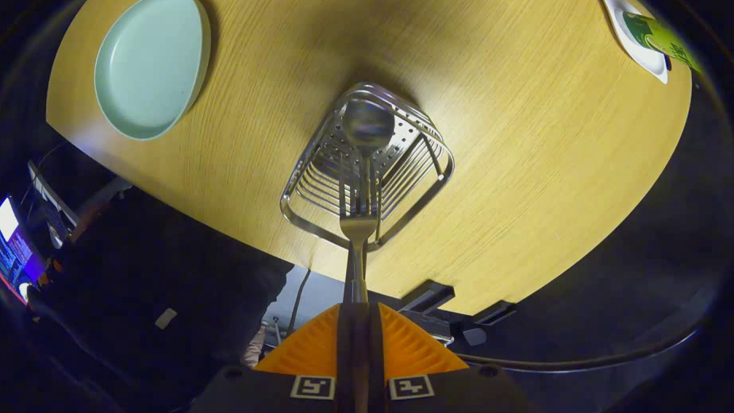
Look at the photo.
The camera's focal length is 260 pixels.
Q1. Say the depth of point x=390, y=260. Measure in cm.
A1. Approximately 30.8 cm.

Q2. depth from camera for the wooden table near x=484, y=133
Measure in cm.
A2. About 20.3 cm.

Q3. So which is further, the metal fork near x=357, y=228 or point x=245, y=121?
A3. Point x=245, y=121 is further.

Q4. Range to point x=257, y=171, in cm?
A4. Approximately 24.6 cm.

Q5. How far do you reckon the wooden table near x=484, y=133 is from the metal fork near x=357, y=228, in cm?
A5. ~14.7 cm

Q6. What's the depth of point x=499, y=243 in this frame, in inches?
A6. Maybe 11.0 in.

